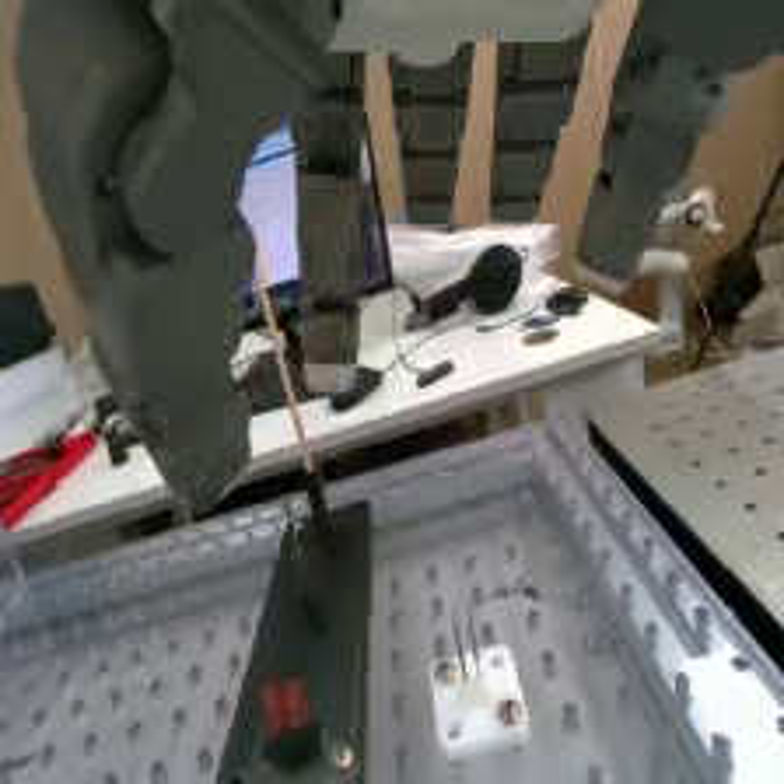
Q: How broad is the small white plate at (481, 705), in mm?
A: Close to 39mm.
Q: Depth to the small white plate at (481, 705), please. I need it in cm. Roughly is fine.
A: 21cm.
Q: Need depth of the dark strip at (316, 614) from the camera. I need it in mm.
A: Close to 287mm.
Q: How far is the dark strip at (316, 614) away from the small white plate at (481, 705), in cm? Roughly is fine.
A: It's about 11cm.
